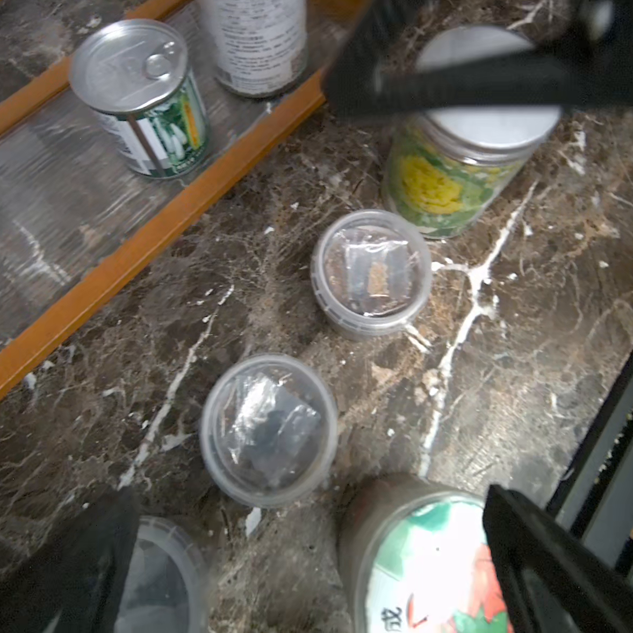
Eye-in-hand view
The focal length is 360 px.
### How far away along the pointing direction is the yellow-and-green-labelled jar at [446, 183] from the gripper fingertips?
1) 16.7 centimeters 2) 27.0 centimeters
1) 16.7 centimeters

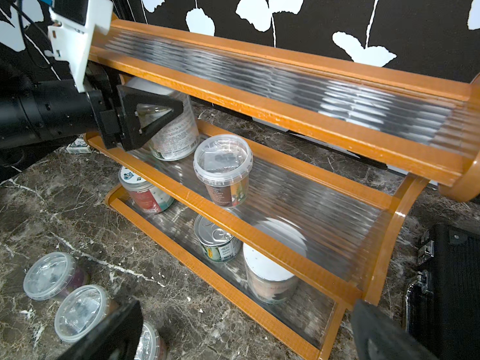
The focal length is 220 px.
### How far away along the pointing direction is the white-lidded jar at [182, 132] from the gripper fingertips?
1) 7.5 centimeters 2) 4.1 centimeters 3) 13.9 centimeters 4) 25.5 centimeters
4) 25.5 centimeters

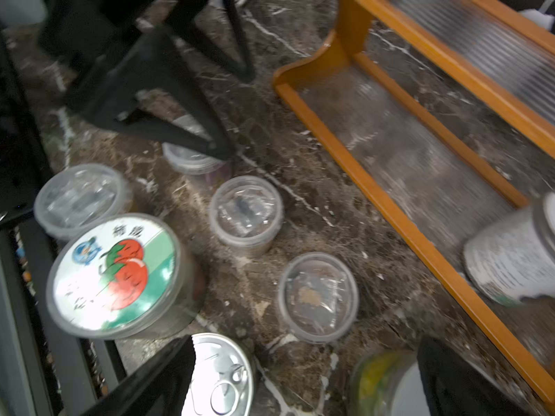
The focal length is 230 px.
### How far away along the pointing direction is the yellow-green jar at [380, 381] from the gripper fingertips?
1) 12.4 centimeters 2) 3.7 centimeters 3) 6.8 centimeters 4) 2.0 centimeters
2) 3.7 centimeters

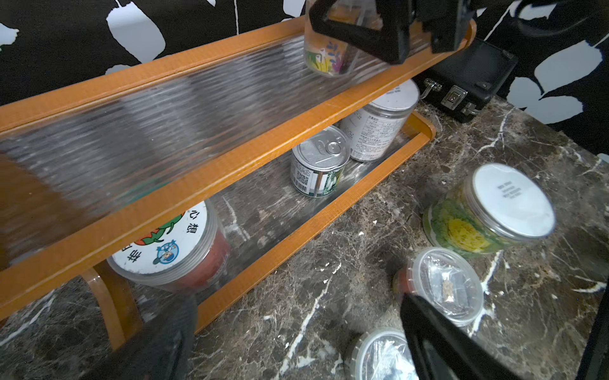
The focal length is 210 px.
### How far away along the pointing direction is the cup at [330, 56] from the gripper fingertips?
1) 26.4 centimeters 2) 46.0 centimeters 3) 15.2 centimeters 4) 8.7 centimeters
3) 15.2 centimeters

